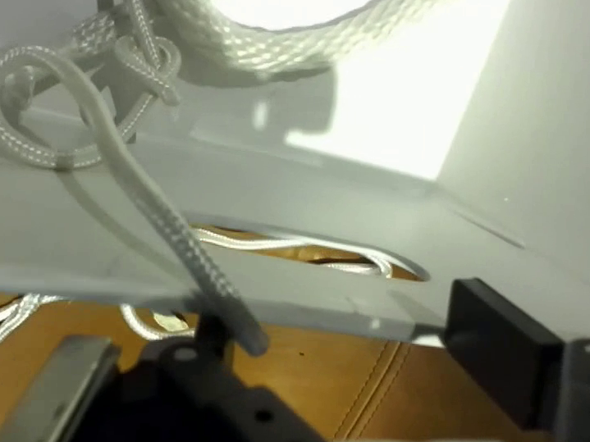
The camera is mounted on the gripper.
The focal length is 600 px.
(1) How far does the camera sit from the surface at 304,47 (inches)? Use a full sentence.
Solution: The distance from the camera to the surface at 304,47 is 11.4 inches.
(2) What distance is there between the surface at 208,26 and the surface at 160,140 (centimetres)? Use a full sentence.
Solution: The real-world distance between the surface at 208,26 and the surface at 160,140 is approximately 5.7 centimetres.
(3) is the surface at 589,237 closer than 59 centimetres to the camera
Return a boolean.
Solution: True
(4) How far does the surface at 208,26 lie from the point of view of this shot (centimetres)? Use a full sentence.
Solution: The distance between the lens and the surface at 208,26 is 26.2 centimetres.
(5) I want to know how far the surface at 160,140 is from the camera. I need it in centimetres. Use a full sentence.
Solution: The camera is separated from the surface at 160,140 by 28.5 centimetres.
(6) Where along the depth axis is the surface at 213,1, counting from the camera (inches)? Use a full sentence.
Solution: Relative to the camera, the surface at 213,1 sits at a depth of 10.2 inches.
